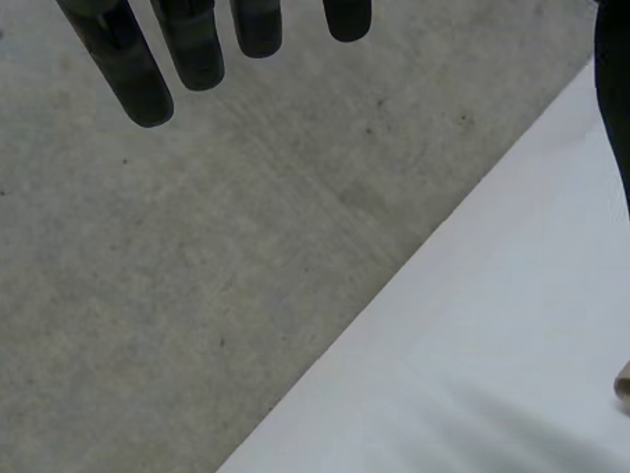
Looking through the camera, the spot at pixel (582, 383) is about three hundred three millimetres away.
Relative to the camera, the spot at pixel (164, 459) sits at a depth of six hundred thirty-two millimetres.
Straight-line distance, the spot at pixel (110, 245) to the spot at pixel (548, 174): four hundred seventy-eight millimetres.
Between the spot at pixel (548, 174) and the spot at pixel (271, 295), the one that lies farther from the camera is the spot at pixel (271, 295).
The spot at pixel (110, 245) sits six hundred fifteen millimetres from the camera.
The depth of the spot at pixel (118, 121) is six hundred sixteen millimetres.
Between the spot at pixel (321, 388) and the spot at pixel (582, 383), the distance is three hundred thirty-two millimetres.
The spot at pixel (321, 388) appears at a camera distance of five hundred ninety millimetres.
